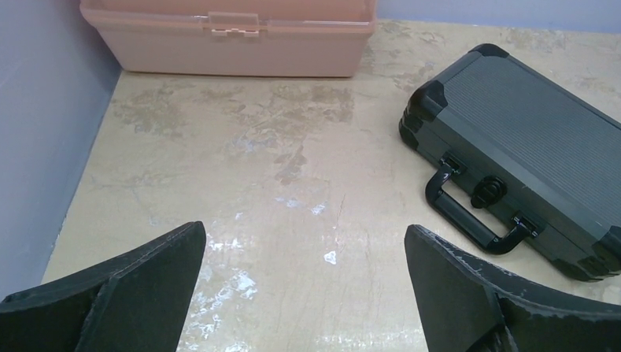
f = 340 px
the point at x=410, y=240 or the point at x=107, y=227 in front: the point at x=410, y=240
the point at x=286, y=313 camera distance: 398 mm
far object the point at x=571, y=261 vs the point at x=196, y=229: the point at x=571, y=261
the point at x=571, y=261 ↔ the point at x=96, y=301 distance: 515 mm
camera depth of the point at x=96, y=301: 76 mm
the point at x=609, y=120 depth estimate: 466 mm
